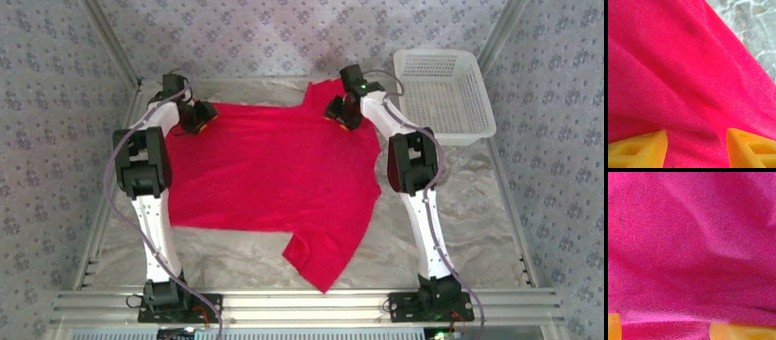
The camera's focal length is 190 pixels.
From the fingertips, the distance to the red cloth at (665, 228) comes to 2 inches.
